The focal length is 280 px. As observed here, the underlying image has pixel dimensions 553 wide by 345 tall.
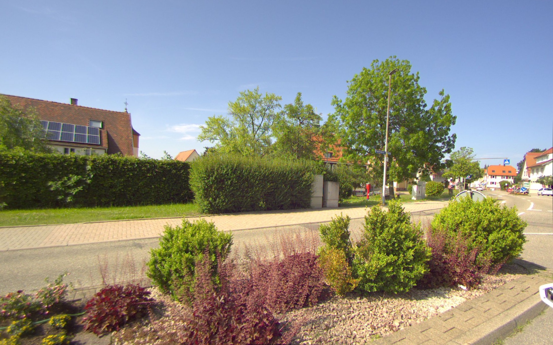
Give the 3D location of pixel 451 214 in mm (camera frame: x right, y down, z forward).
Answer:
(2753, 612, 4516)

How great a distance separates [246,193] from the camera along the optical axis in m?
10.8

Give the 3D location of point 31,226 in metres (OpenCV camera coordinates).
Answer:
(-6.54, 1.31, 7.51)

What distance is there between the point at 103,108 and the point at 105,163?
23.3 m

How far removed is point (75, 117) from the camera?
28.9 metres

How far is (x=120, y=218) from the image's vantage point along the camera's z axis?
8.78 meters

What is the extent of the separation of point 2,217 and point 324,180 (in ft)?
38.2

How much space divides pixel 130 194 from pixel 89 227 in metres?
5.32

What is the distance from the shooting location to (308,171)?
41.5 ft

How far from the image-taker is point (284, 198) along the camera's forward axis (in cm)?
1181

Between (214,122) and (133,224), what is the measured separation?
39.0 m

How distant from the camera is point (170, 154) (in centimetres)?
1416

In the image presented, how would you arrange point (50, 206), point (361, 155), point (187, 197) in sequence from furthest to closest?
point (361, 155)
point (187, 197)
point (50, 206)

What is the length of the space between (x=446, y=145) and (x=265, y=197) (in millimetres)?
19245

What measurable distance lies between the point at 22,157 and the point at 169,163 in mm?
5410

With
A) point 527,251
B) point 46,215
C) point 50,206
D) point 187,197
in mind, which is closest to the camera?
point 527,251

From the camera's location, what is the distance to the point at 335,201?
45.6 feet

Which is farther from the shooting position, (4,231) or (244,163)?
(244,163)

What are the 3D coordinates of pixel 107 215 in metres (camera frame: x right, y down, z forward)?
(-5.46, 1.24, 9.04)

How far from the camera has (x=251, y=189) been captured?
11011mm

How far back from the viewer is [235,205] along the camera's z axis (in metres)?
11.1

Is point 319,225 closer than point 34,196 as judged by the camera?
Yes
